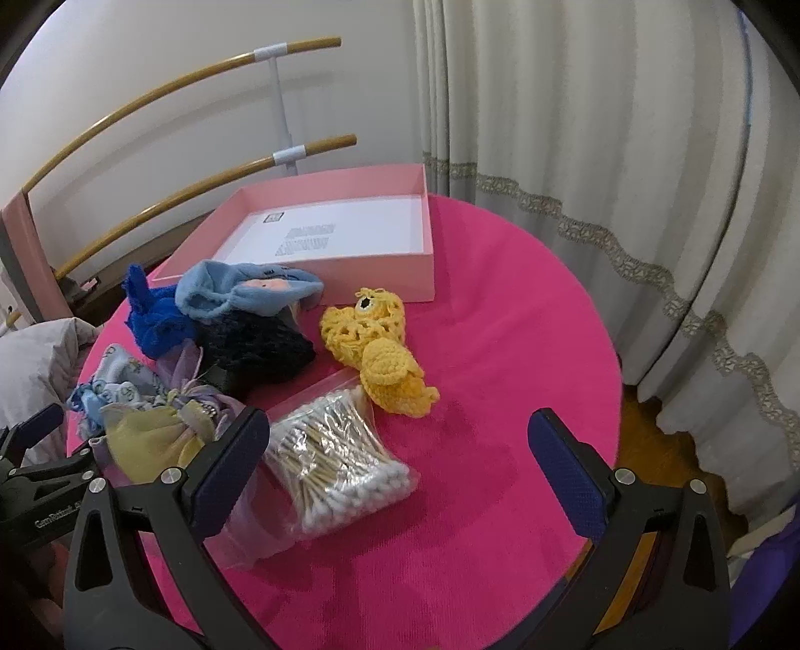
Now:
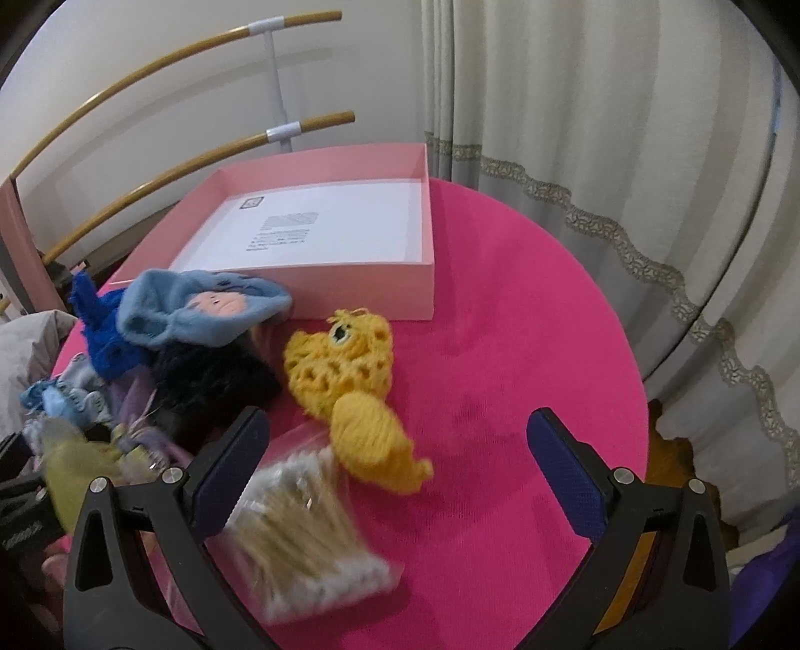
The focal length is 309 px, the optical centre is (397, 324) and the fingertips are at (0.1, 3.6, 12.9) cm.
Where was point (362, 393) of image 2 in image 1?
[384, 338]
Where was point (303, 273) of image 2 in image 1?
[331, 264]
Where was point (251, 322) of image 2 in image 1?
[295, 297]
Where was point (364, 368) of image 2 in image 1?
[385, 324]
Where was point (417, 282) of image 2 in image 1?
[421, 269]
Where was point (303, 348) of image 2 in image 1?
[335, 318]
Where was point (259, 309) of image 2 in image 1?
[300, 288]
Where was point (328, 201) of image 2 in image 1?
[342, 215]
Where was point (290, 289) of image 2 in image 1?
[321, 277]
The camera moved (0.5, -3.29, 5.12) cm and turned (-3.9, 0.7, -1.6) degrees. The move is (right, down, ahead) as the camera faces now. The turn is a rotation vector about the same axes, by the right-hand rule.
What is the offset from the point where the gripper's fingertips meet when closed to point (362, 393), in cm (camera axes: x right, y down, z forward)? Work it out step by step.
In image 1: (384, 338)
Lens distortion: small
With the camera's turn undone = (384, 338) rotated by (3.9, -0.7, 1.6) degrees = (380, 317)
Disparity in y = 317 - 393 = -76 px
Pixels from centre = 317 - 324 = -7 px
Depth = (focal length * move down - pixels from centre * move ahead) / disparity = (309 * (-3.29) - (-7) * 5.12) / (-76) = (-1016.61 - (-35.84)) / (-76) = -980.77 / (-76) = 12.9 cm
Right of the camera = (x - centre x) * depth / focal length = (362 - 397) * 12.9 / 309 = -1.5 cm
Down from the camera = (y - centre y) * depth / focal length = (393 - 324) * 12.9 / 309 = 2.9 cm
Offset = (right, down, depth) - fingertips = (-1.5, 2.9, 12.9) - (0.1, 3.6, 12.9) = (-1.6, -0.7, 0.0) cm
If I closed now, would that point be between the fingertips? yes
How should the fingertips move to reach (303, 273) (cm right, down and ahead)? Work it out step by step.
In image 1: (331, 264)
Lens distortion: small
With the camera's turn undone = (331, 264) rotated by (3.9, -0.7, 1.6) degrees = (328, 240)
Disparity in y = 240 - 273 = -33 px
Pixels from centre = 240 - 324 = -84 px
Depth = (focal length * move down - pixels from centre * move ahead) / disparity = (309 * (-3.29) - (-84) * 5.12) / (-33) = (-1016.61 - (-430.08)) / (-33) = -586.53 / (-33) = 17.8 cm
Right of the camera: about -5.7 cm
Down from the camera: about -3.1 cm
Offset = (right, down, depth) - fingertips = (-5.7, -3.1, 17.8) - (0.1, 3.6, 12.9) = (-5.8, -6.7, 4.9) cm
If I closed now, would that point be between the fingertips? no
